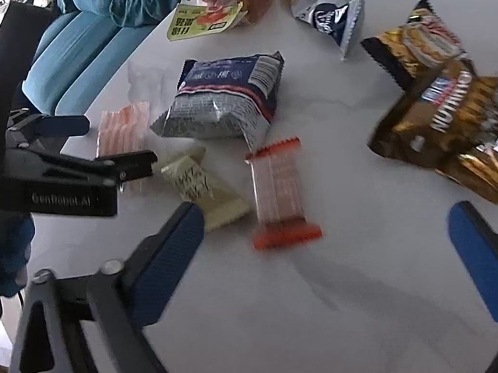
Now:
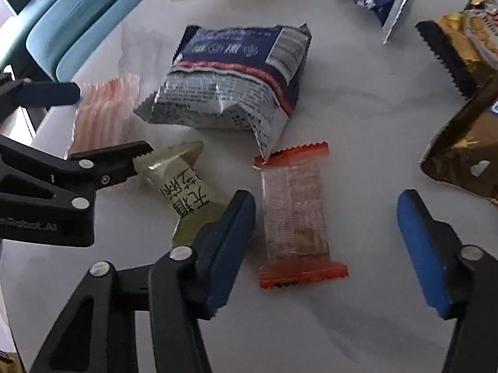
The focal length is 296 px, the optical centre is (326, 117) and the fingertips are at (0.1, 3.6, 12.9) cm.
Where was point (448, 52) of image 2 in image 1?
[389, 60]
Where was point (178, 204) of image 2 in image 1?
[189, 191]
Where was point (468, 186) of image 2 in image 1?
[414, 160]
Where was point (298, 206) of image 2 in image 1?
[279, 186]
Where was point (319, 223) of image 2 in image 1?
[296, 197]
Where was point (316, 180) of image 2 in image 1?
[292, 166]
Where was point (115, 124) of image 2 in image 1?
[133, 142]
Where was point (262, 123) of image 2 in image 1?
[248, 126]
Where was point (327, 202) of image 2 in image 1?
[302, 182]
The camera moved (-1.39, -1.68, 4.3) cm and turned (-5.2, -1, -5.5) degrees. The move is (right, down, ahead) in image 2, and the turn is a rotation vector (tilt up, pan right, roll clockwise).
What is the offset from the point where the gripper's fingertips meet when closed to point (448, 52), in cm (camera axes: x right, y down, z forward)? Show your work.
In image 1: (389, 60)
Lens distortion: too large to triangulate
Depth by eye ≈ 14.0 cm
Right of the camera ≈ 6.3 cm
Down from the camera ≈ -3.4 cm
From the fingertips = (right, down, depth) - fingertips = (6.3, -3.4, 14.0) - (0.1, 3.6, 12.9) = (6.2, -7.0, 1.1) cm
Between the fingers? no
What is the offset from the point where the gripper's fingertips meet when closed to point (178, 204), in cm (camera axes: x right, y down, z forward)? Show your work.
In image 1: (189, 191)
Lens distortion: noticeable, but triangulation still works here
With the camera's turn undone = (189, 191) rotated by (5.2, 1, 5.5) degrees = (192, 150)
Shift in y = 150 - 204 = -54 px
Pixels from centre = 150 - 117 = 33 px
Depth = (focal length · move down - pixels from centre · move ahead) / shift = (296 · (-1.68) - 33 · 4.3) / (-54) = (-497.28 - 141.9) / (-54) = -639.18 / (-54) = 11.8 cm
Right of the camera ≈ -6.7 cm
Down from the camera ≈ 3.9 cm
From the fingertips = (right, down, depth) - fingertips = (-6.7, 3.9, 11.8) - (0.1, 3.6, 12.9) = (-6.8, 0.3, -1.1) cm
Between the fingers? no
